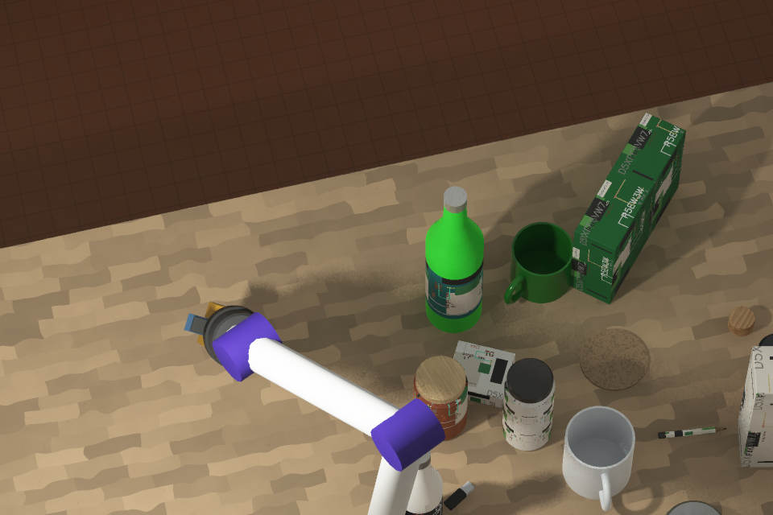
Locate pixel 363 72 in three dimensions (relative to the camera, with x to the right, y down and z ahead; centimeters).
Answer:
(-4.0, -32.5, 542.6)

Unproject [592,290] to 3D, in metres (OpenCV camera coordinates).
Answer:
(0.277, 0.044, 4.155)

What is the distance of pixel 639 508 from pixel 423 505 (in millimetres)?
320

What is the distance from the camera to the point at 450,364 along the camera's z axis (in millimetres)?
3987

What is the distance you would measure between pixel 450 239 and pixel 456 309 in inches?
6.27

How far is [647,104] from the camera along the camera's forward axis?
5388mm

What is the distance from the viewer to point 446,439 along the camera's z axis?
406.3 centimetres

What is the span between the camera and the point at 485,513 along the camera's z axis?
13.181ft

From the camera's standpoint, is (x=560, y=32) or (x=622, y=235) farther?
(x=560, y=32)

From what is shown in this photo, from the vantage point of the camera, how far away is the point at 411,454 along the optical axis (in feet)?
11.49

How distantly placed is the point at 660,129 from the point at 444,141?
1265 millimetres

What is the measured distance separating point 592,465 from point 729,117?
1.893 ft

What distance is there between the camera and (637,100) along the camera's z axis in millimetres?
5391

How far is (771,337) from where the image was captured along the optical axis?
398.7cm

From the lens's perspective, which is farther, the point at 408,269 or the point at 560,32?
the point at 560,32

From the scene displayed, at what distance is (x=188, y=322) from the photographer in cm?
383.2

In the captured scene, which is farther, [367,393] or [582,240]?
[582,240]
